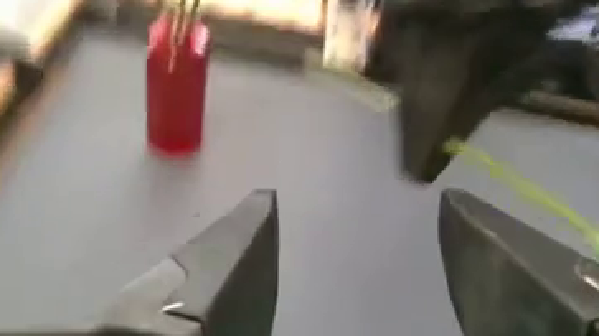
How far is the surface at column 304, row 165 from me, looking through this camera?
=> Close to 52.8 centimeters.
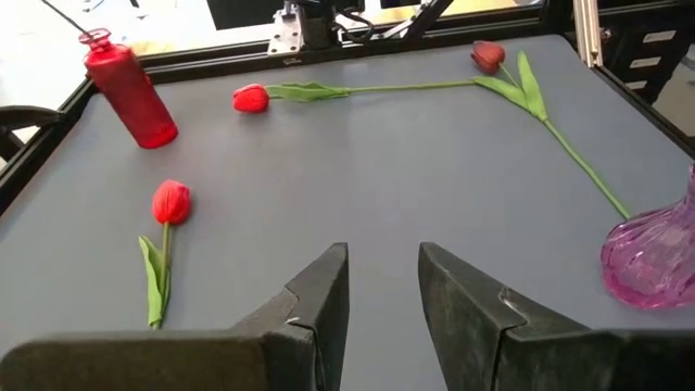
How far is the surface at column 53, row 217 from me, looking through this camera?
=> Close to 37.1 centimeters.
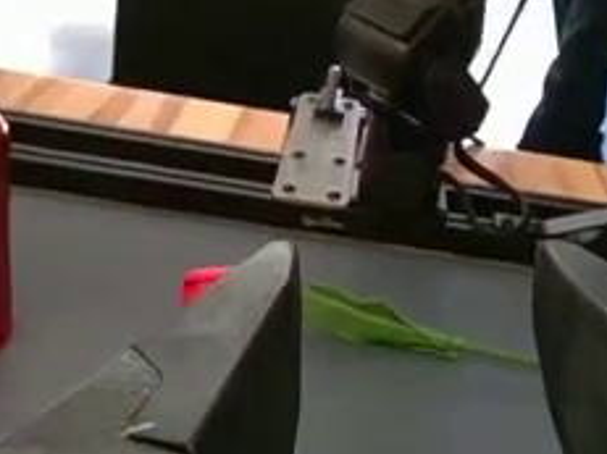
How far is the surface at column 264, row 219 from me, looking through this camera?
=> Close to 56.9 centimeters.
